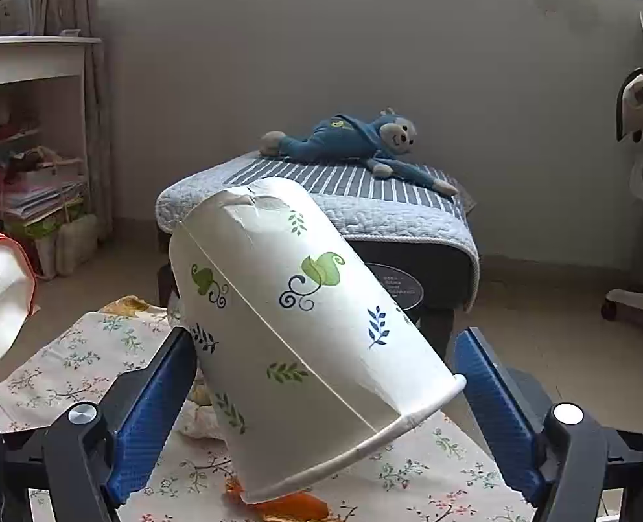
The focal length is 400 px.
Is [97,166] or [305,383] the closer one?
[305,383]

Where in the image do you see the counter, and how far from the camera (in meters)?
[432, 508], 0.302 meters

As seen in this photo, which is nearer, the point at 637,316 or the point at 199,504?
the point at 199,504

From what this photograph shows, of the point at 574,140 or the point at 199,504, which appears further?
the point at 574,140

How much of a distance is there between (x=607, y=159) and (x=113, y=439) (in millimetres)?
1428

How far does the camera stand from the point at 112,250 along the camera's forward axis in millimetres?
1284

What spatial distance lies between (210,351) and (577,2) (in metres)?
1.37

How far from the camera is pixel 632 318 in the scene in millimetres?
1020

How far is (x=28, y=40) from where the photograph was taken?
69.1cm

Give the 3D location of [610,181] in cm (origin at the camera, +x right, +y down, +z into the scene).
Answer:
(96.9, -24.8, 106.9)

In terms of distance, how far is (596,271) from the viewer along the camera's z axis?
1.20 m

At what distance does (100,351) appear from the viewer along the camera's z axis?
452 millimetres

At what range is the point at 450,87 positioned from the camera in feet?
3.42

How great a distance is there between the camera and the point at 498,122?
1062 mm

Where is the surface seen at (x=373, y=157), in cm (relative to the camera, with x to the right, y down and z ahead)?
(11.9, -23.9, 89.8)

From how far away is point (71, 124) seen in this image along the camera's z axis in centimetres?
110.6

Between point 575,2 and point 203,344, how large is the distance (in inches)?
53.94

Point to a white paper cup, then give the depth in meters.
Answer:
(303, 346), 0.087 meters
